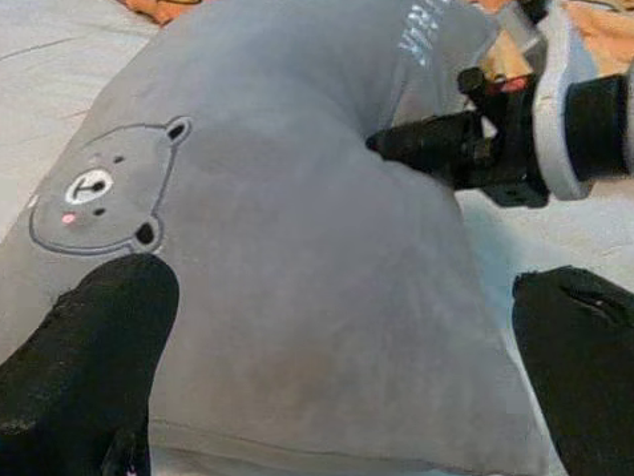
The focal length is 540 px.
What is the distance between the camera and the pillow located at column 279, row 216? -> 20.8 centimetres
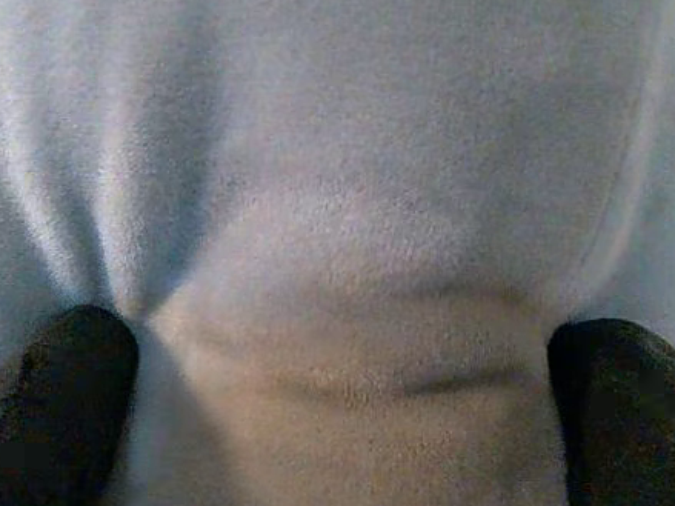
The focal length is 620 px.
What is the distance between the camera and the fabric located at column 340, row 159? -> 7.6 centimetres
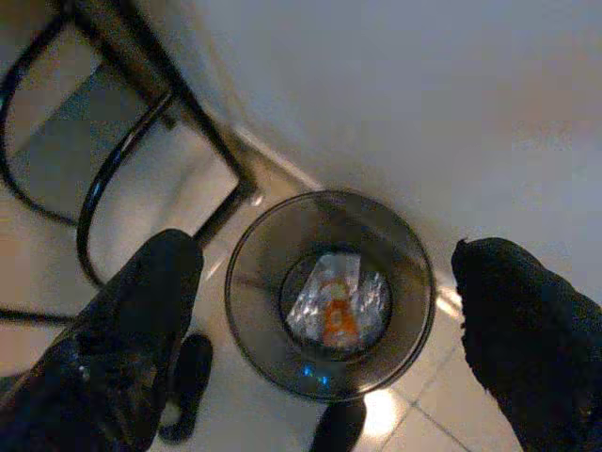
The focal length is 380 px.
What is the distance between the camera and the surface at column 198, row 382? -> 65.2 centimetres
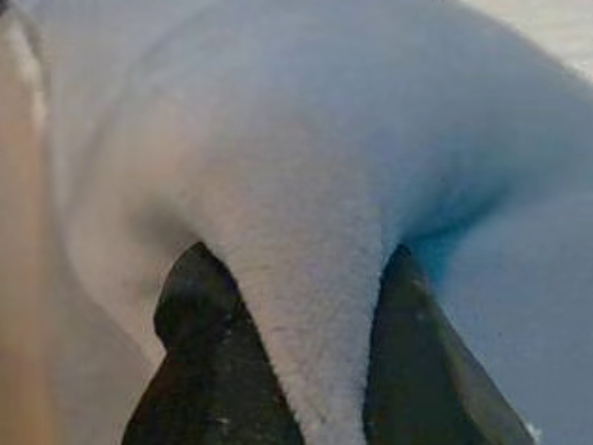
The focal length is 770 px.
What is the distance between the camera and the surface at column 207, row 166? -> 8.4 centimetres
